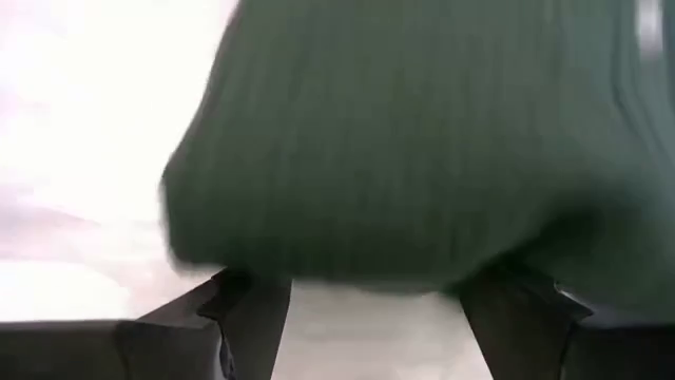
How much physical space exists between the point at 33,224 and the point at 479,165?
0.138 metres

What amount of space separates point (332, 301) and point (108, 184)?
86 millimetres

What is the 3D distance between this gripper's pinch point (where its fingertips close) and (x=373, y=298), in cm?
2.4

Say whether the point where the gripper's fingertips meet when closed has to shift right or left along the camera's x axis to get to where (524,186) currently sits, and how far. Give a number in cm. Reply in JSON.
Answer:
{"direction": "right", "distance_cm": 4.0}

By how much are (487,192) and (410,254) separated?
0.027 meters

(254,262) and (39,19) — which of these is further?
(39,19)

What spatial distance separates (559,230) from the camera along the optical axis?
3.85 inches

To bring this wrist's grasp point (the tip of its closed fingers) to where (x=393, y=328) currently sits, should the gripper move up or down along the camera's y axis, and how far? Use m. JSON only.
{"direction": "down", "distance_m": 0.030}

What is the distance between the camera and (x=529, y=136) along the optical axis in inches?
3.74

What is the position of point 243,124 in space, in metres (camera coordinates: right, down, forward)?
(-0.028, -0.019, 0.096)

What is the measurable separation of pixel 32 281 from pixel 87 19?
0.297 feet

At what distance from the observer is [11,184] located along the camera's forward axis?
4.27 inches

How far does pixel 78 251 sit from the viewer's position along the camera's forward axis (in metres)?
0.109

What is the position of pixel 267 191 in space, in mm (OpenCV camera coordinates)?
(-19, 0, 91)

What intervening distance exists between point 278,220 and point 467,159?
2.11 inches

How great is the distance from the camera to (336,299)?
0.121 metres

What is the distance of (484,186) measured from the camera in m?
0.092

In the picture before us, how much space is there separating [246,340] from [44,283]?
0.084 metres

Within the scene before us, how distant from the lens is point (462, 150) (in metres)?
0.094

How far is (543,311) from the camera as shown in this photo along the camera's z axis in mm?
64

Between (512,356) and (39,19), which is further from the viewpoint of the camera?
(39,19)

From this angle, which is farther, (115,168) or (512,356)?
(115,168)

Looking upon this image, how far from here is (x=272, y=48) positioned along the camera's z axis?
10.6 cm

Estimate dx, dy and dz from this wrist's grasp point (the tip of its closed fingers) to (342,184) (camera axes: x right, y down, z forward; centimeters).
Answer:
(-1.0, -2.1, -1.7)

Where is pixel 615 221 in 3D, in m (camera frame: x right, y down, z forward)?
(0.078, 0.008, 0.096)
